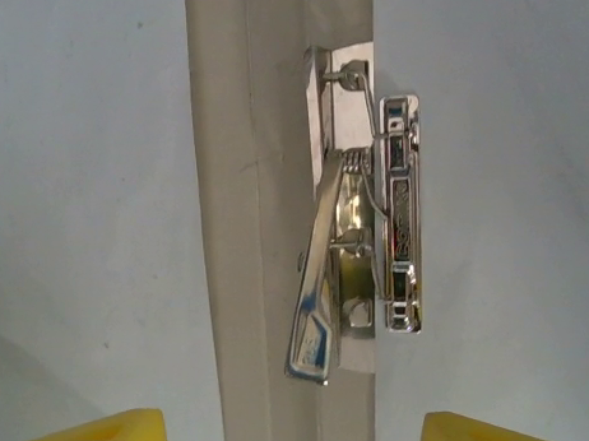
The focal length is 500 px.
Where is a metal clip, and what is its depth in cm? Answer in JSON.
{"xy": [342, 281], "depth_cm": 15.7}
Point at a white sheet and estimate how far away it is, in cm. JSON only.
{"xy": [43, 263], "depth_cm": 18.5}
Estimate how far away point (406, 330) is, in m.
0.16
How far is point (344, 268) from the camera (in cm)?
15.6
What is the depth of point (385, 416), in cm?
16.4
